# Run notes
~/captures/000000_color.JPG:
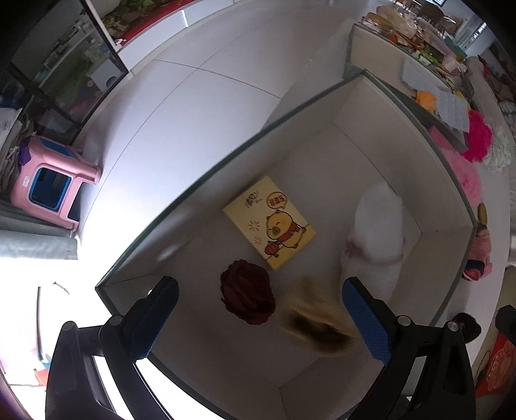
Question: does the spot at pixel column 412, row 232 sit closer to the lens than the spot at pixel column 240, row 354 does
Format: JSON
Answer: {"estimate": false}

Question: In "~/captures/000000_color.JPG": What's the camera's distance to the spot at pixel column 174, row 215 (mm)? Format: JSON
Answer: {"estimate_mm": 110}

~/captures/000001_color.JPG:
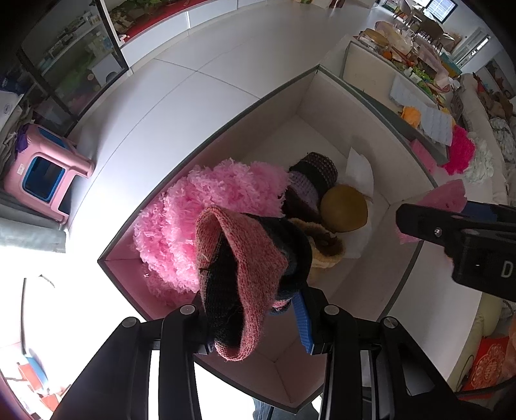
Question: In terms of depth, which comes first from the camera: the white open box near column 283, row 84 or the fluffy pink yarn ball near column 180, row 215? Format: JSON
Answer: {"estimate": "fluffy pink yarn ball"}

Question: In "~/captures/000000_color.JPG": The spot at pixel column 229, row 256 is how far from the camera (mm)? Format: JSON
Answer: {"estimate_mm": 194}

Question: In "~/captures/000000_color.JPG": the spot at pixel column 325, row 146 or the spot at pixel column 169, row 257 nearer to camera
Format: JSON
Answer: {"estimate": "spot at pixel column 169, row 257"}

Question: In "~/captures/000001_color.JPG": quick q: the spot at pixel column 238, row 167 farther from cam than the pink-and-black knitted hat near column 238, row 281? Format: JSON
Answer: {"estimate": true}

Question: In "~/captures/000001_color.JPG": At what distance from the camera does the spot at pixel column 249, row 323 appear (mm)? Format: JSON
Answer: {"estimate_mm": 66}

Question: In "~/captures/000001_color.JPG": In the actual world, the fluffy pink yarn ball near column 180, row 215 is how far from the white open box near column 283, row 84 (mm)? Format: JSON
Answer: {"estimate_mm": 147}

